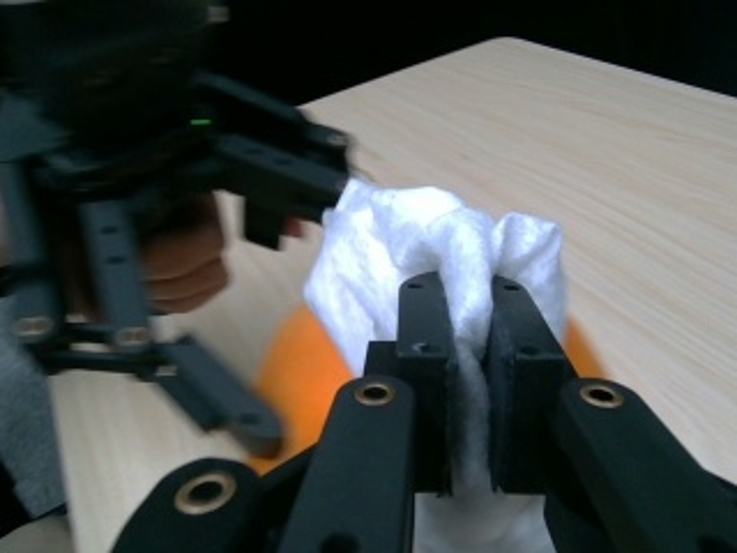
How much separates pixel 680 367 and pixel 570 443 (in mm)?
227

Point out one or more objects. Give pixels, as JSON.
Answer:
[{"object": "wipe", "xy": [427, 243]}, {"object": "orange toy", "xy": [300, 369]}]

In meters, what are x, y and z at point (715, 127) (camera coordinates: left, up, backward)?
(-0.300, 0.129, -0.409)

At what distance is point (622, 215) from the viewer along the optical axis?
339mm

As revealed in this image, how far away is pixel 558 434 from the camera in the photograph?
0.213 feet

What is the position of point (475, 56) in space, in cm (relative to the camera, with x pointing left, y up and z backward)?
(-13.4, 27.3, -61.2)

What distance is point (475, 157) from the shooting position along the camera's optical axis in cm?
42.7

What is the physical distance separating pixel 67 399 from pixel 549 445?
0.300 meters

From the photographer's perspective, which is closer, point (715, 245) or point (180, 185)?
point (180, 185)

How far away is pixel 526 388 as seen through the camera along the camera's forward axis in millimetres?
71

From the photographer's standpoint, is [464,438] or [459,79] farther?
[459,79]

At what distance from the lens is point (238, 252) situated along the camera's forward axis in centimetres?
37.8

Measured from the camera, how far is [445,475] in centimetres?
7.6

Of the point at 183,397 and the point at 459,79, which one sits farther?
the point at 459,79

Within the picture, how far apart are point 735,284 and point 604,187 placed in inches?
4.77

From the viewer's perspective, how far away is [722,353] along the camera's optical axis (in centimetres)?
24.4

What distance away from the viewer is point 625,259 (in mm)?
306
